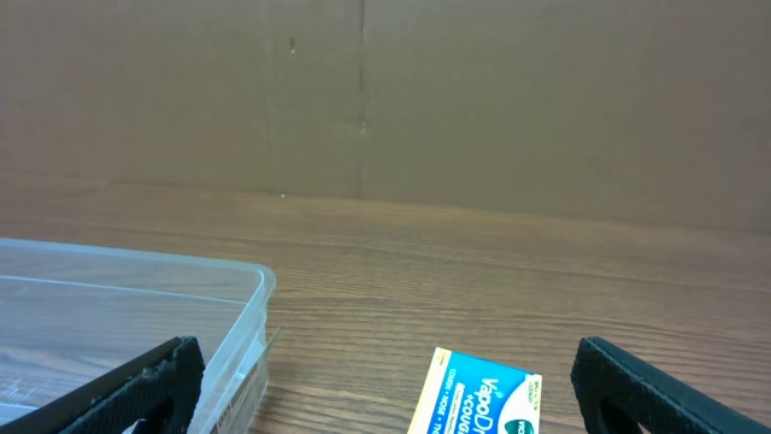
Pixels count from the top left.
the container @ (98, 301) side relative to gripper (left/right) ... left
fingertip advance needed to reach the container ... 7.7 inches
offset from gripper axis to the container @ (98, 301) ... left 9.5 inches; down 5.2 inches
